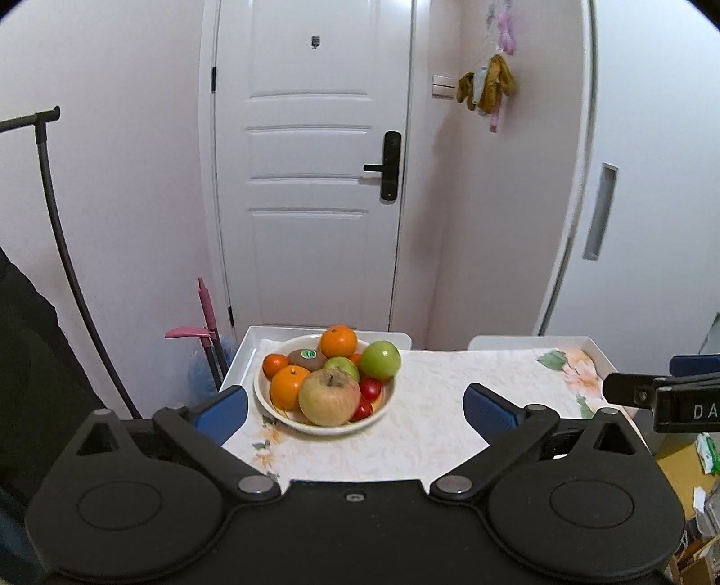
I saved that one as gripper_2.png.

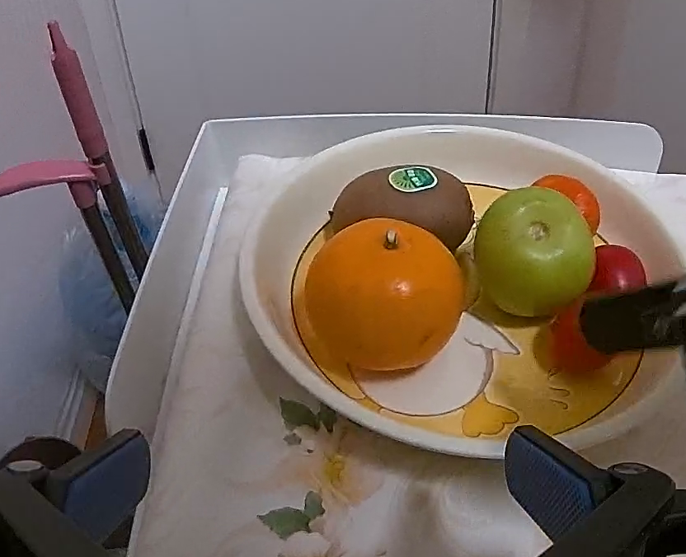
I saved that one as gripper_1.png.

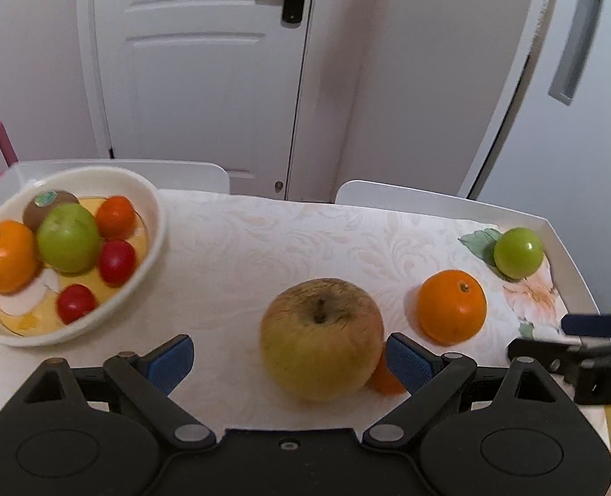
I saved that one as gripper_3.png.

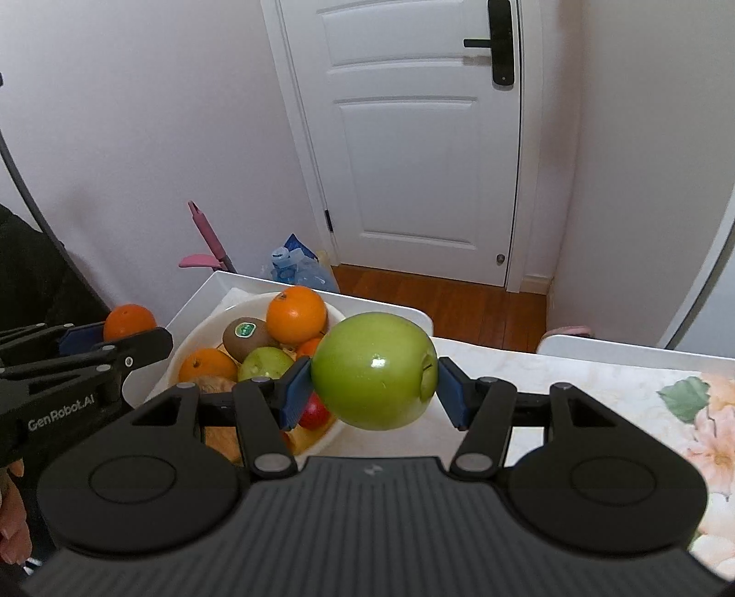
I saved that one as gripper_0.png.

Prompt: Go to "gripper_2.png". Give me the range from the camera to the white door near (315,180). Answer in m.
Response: 1.224 m

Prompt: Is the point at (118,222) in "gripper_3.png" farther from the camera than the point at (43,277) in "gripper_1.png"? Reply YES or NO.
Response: NO

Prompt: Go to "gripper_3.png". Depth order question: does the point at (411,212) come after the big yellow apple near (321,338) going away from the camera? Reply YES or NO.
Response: YES

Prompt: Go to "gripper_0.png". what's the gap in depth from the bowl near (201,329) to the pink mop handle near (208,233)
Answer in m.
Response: 0.180 m

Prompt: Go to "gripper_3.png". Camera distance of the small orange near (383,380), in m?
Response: 0.186 m

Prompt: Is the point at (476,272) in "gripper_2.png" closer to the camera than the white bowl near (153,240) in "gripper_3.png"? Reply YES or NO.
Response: NO

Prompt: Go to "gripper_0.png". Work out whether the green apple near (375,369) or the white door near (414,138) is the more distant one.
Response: The white door

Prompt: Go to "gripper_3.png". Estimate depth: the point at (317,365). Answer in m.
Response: 0.155 m

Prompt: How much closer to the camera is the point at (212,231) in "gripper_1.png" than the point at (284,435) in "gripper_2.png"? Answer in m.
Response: 0.097 m

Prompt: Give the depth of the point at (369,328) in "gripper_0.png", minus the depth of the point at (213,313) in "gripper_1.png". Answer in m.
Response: -0.139 m

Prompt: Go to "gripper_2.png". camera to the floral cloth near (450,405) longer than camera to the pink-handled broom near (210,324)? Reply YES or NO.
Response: NO

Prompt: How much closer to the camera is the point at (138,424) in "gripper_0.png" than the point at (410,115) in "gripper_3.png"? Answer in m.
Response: 0.502 m

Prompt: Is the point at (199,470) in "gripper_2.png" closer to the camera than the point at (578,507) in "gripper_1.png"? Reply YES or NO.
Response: YES

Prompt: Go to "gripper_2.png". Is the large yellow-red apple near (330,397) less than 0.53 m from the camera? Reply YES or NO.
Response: YES

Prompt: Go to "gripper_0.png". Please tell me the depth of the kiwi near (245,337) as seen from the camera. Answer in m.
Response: 0.303 m

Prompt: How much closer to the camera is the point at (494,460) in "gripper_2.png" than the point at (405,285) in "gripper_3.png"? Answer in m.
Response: 0.202 m

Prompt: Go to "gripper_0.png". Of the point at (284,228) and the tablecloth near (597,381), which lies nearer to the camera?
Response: The tablecloth near (597,381)

